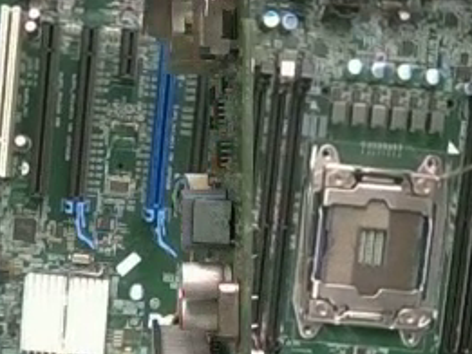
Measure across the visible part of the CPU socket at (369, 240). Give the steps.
Actual size ~ 8.2 cm
Edges: (362, 323), (376, 169)
Size in pixels = sqrt((376 - 362)**2 + (323 - 169)**2) = 155 px
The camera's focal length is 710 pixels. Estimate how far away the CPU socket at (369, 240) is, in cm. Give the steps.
Depth = focal length * actual size / size in pixels = 710 * 8.2 / 155 = 37.6 cm
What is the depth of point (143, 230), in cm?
37.4
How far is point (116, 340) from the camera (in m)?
0.38
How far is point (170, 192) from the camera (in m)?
0.37
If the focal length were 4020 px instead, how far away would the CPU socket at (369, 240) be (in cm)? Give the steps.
Depth = focal length * actual size / size in pixels = 4020 * 8.2 / 155 = 212.7 cm
